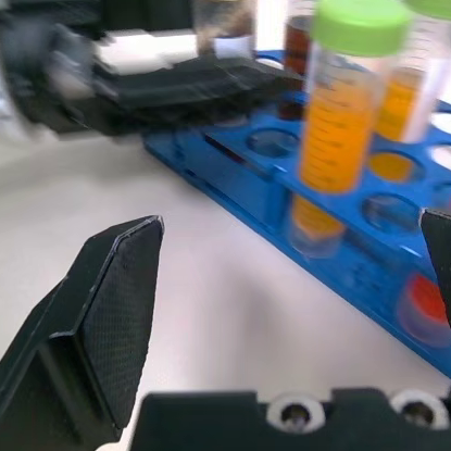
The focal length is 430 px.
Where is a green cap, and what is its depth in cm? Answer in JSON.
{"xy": [355, 24], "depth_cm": 13.7}
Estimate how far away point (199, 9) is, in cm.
19.0
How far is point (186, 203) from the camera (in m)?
0.240
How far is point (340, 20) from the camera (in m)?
0.138
